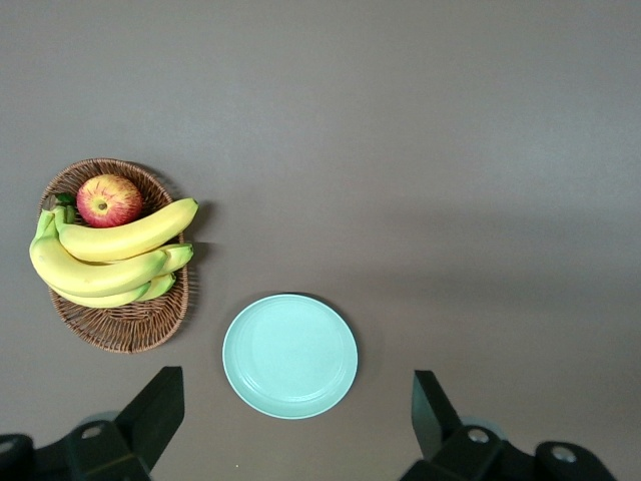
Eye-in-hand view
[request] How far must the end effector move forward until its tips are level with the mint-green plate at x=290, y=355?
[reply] 41.4 centimetres.
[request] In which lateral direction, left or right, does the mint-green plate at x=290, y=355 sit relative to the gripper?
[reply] Left.
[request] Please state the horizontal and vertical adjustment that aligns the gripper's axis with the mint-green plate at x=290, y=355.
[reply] Left: 4.0 centimetres / down: 14.2 centimetres.
